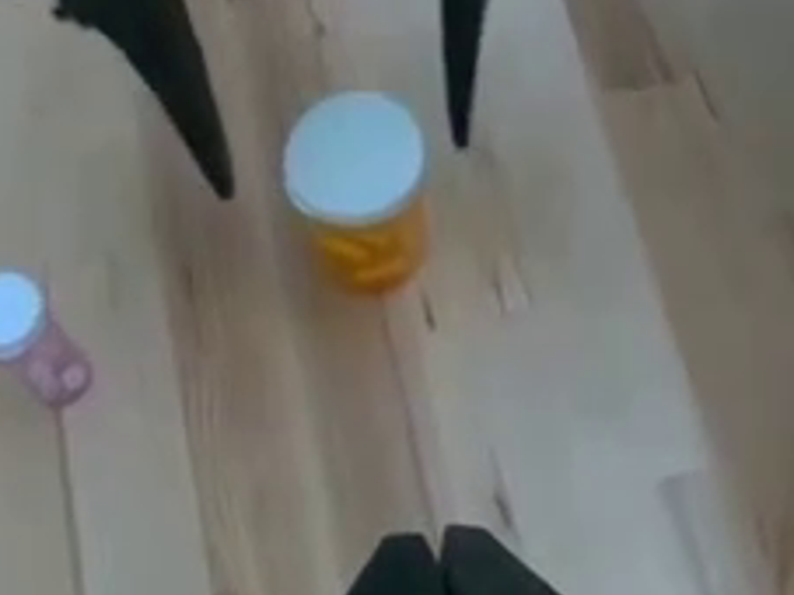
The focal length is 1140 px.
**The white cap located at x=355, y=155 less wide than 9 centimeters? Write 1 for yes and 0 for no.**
1

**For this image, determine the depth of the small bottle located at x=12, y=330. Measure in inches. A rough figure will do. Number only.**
14

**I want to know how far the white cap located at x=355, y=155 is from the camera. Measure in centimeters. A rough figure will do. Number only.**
36

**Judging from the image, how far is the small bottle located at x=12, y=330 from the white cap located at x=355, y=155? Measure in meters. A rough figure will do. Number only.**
0.12

